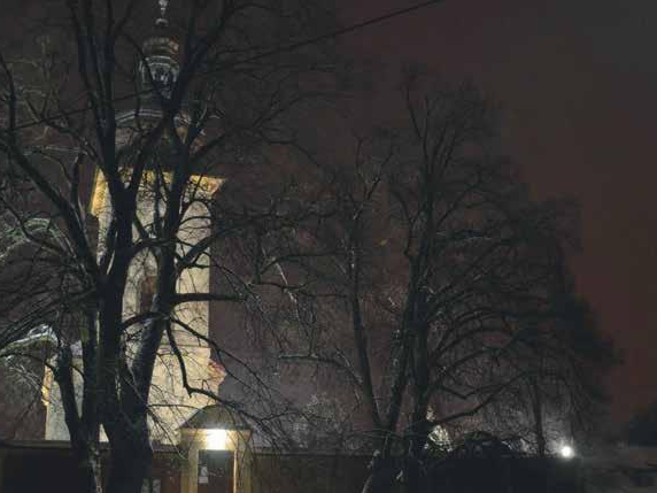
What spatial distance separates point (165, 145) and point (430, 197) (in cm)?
702

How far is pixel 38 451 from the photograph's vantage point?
750 inches

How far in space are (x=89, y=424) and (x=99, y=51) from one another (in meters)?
7.58

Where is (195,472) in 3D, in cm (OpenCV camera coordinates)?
(-365, 623, 2231)

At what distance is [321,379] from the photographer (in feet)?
73.6

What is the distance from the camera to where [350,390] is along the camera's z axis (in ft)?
78.8

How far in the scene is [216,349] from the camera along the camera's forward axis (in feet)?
50.7

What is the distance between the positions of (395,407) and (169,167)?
8.33 metres

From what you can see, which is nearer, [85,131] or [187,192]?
[85,131]

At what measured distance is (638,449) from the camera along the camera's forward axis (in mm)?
58477

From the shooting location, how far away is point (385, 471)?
2128cm

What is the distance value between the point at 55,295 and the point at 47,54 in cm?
494

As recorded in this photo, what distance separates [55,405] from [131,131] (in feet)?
51.4

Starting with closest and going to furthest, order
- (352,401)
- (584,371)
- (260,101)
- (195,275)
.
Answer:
1. (260,101)
2. (584,371)
3. (352,401)
4. (195,275)

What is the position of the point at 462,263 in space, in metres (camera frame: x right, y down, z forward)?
(3.54, 0.46, 21.62)

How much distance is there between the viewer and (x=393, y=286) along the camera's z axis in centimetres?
2382

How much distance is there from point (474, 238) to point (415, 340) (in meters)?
3.10

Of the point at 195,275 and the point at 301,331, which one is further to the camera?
the point at 195,275

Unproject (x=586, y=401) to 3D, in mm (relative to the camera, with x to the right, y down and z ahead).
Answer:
(6403, 3851, 20189)

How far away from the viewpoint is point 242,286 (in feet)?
53.3

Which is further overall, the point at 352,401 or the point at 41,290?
the point at 352,401

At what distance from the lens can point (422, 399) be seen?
20552 millimetres

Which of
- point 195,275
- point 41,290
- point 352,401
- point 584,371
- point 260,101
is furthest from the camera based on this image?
point 195,275
